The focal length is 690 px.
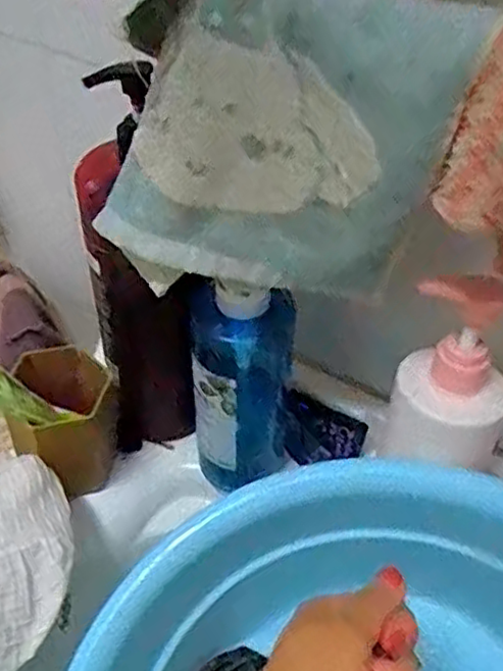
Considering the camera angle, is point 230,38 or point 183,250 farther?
point 183,250

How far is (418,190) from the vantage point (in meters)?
0.322

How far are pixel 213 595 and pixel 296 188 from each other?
0.880 ft

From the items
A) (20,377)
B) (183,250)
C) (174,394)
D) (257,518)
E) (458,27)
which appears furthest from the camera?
(174,394)

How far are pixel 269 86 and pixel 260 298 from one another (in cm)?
14.2

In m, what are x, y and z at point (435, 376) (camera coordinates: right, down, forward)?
(0.114, 0.026, 0.434)

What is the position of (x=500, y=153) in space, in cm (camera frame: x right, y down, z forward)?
(10.2, -7.5, 28.7)

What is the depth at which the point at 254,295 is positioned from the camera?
0.430 meters

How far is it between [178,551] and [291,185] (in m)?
0.229

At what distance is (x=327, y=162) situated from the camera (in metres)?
0.335

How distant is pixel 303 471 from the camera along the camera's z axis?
1.411 ft

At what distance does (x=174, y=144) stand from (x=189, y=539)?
0.770 feet

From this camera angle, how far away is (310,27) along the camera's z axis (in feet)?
1.002

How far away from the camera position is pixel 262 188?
361 mm

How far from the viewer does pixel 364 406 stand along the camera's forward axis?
551 millimetres

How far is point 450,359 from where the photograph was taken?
1.378 ft

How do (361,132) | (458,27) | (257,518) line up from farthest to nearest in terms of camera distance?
(257,518), (361,132), (458,27)

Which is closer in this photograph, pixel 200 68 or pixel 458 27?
pixel 458 27

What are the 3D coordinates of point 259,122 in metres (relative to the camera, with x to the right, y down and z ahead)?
(0.004, -0.106, 0.342)

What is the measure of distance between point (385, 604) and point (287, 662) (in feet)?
0.190

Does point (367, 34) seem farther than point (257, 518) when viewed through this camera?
No

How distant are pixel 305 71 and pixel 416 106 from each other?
0.179 feet

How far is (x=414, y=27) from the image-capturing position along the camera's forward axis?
0.932 ft
